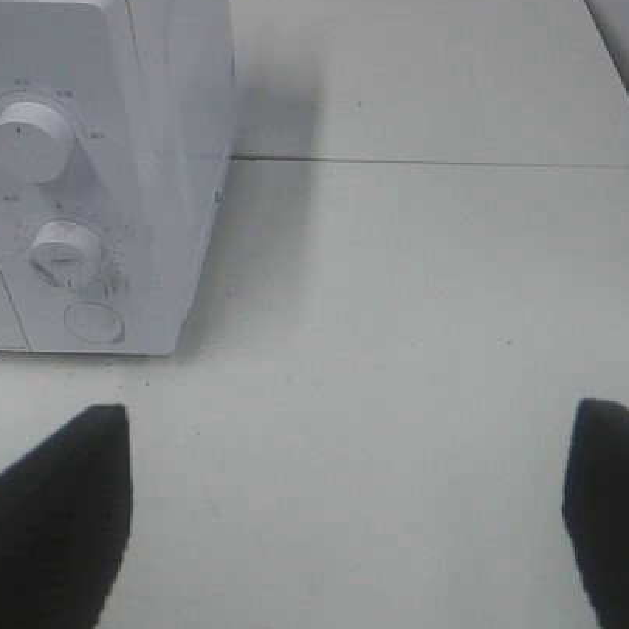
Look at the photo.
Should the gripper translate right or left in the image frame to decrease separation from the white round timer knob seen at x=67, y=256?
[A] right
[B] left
B
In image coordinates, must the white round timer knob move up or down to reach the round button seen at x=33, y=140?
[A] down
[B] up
B
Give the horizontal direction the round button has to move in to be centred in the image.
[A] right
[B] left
A
